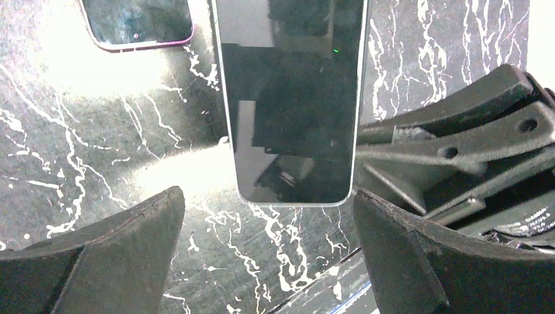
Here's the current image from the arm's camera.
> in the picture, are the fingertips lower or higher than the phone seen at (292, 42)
lower
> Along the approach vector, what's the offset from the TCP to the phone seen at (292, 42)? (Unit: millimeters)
40
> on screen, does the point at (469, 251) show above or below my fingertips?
below
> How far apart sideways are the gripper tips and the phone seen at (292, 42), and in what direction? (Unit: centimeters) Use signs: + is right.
1.1
